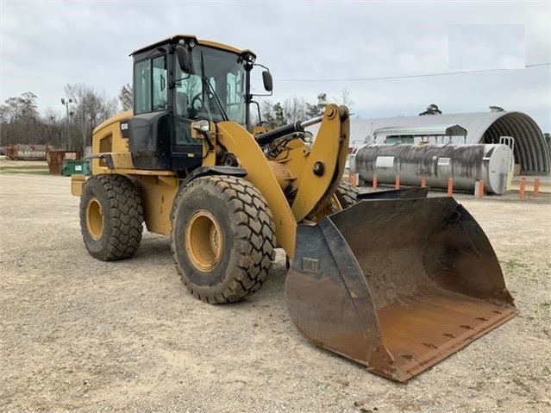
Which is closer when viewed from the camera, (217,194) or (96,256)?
(217,194)

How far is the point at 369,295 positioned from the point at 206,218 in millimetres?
2075

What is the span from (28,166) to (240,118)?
3962 cm

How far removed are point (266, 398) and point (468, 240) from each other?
104 inches

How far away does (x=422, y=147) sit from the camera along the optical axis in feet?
69.2

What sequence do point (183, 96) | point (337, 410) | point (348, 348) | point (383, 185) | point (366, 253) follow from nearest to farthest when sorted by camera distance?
point (337, 410) → point (348, 348) → point (366, 253) → point (183, 96) → point (383, 185)

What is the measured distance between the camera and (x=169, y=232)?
20.3 ft

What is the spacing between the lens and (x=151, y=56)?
6020mm

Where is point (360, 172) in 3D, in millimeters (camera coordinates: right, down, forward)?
(3921, -1600, 23109)

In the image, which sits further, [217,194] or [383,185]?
[383,185]

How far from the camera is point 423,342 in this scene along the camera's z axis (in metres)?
3.67

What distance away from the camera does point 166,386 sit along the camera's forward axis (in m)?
3.15

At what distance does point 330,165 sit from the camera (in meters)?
4.54

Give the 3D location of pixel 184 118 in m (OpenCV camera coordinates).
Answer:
(-1.05, -1.02, 5.77)

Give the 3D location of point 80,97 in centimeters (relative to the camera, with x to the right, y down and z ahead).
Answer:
(-2263, -1262, 5784)

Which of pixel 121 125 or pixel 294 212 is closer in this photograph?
pixel 294 212

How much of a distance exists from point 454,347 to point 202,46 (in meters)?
4.25

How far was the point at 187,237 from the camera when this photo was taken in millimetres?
4969

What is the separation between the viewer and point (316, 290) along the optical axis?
363 centimetres

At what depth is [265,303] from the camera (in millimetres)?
4836

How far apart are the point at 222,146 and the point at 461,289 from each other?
282 centimetres

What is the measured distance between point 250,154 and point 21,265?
11.6 ft

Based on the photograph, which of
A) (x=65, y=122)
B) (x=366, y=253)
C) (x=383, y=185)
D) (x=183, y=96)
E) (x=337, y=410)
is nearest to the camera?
(x=337, y=410)
